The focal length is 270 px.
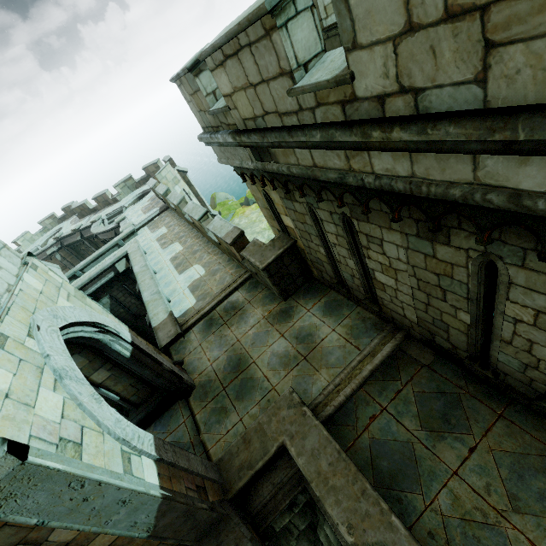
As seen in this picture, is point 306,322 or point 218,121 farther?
point 306,322

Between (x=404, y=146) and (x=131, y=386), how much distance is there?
7.34 m

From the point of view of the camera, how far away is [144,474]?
349 cm

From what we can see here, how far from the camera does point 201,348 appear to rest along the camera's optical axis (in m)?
8.40

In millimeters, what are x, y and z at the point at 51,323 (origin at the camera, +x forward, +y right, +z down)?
(3987, -3224, 736)

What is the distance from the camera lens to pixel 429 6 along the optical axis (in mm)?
1788

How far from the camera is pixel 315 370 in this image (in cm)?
626

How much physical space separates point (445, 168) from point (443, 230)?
1.02 metres

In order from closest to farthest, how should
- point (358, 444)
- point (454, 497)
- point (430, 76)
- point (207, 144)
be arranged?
point (430, 76) < point (454, 497) < point (358, 444) < point (207, 144)

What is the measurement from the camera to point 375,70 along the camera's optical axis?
2360 millimetres

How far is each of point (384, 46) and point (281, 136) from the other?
190 centimetres

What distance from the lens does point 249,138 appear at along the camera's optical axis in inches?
187

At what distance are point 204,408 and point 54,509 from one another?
4.23 metres

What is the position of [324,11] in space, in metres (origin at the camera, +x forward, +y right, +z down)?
(6.12, 1.15, -5.86)

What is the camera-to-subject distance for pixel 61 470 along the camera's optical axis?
8.63ft

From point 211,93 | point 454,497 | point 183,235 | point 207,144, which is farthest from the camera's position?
point 183,235

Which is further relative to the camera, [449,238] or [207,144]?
[207,144]

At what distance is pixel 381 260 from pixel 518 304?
195cm

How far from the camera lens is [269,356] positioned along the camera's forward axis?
7.08 m

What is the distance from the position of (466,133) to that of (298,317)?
19.8 ft

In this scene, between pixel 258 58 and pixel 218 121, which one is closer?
pixel 258 58

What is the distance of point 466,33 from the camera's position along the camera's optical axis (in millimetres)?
1741

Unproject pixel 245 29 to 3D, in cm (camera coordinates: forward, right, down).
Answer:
(323, -32, -288)
